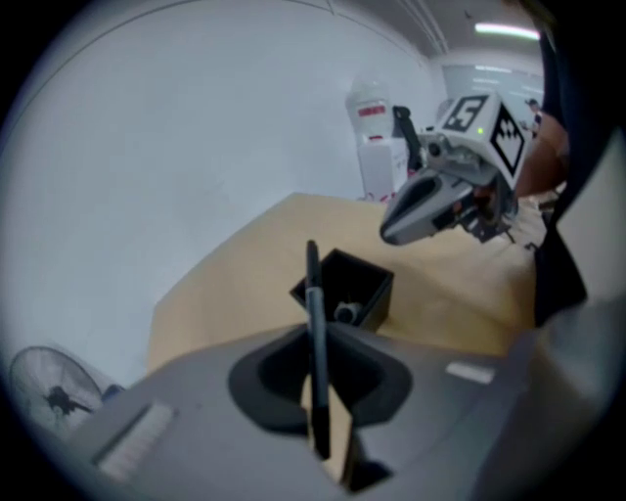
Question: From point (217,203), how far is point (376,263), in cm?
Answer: I'd say 69.6cm.

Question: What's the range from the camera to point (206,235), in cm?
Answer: Approximately 61.1cm.

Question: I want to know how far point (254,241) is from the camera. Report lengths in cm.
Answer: The camera is 55.5cm from point (254,241).

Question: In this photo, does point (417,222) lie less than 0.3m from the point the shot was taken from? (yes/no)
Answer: yes

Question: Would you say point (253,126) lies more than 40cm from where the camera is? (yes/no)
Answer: yes

